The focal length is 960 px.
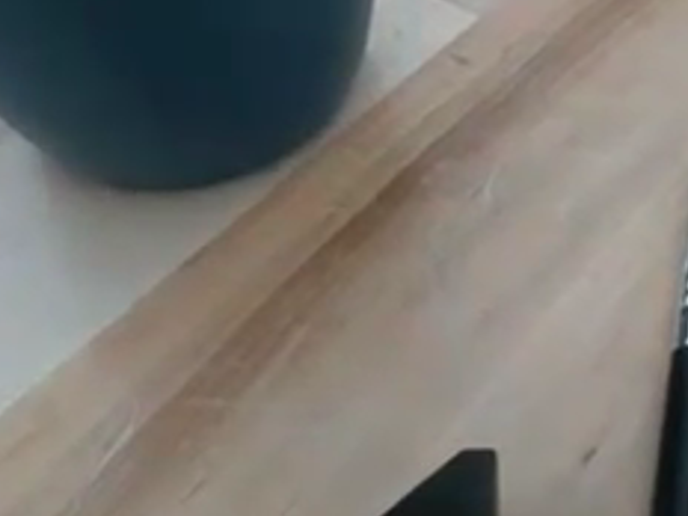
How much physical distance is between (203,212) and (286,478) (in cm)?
4.7

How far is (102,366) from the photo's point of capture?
13.3cm

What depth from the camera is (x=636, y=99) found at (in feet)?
0.485

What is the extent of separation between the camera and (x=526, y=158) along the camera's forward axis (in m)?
0.144

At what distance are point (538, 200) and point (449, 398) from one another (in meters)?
0.035

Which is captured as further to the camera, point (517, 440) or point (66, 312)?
point (66, 312)

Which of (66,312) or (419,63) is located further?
(419,63)

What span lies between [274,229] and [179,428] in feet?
0.109

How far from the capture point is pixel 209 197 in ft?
0.490

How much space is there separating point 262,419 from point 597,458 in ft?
0.138

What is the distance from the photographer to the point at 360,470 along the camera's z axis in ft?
0.380

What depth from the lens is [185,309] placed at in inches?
5.38

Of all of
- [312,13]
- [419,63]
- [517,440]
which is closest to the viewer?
[517,440]

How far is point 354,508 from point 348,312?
1.13 inches

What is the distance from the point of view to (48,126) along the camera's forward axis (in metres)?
0.142

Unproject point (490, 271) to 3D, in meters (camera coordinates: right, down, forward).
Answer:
(0.020, 0.002, 0.132)

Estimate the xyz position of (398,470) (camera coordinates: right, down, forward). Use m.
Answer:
(0.007, 0.026, 0.115)

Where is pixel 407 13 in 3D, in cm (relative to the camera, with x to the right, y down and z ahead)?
(1.2, -4.2, 17.0)

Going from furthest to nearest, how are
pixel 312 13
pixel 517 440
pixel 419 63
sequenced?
pixel 419 63
pixel 312 13
pixel 517 440

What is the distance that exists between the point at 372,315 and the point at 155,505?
0.036 m

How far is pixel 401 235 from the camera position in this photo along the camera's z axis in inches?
5.44

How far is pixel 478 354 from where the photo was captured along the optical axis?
0.405 feet
